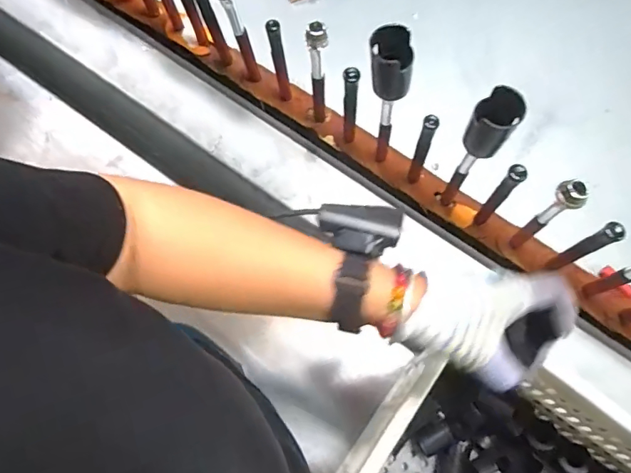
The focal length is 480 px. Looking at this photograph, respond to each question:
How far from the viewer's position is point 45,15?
2.655 feet

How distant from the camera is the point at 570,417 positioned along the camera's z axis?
21.82 inches

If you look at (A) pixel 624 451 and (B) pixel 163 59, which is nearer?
(A) pixel 624 451

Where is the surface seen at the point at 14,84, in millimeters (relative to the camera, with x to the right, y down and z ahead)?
(-607, -308, 1010)

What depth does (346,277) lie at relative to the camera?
37.1 cm

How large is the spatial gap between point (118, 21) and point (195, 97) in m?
0.194

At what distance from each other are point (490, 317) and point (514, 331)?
24mm

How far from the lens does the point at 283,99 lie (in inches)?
27.66

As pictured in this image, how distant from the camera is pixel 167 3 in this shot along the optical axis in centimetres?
69.7

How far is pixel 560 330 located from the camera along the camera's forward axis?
1.215 ft

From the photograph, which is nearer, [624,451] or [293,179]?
[624,451]

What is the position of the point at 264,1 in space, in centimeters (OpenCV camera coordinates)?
(-8.4, -39.0, 80.4)

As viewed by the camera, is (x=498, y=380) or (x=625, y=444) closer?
(x=498, y=380)

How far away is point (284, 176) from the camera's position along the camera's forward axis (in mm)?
684

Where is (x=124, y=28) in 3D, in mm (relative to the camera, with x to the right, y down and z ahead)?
(-305, -333, 789)

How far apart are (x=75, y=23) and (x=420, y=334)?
769 millimetres

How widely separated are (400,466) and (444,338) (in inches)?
17.37

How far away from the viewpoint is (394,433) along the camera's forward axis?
470 mm

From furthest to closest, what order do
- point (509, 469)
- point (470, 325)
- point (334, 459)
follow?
point (334, 459), point (509, 469), point (470, 325)

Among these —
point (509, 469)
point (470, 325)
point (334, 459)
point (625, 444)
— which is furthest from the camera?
point (334, 459)

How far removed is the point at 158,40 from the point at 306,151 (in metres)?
0.298

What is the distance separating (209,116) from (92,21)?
0.268m

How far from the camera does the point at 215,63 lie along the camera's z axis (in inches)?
28.44
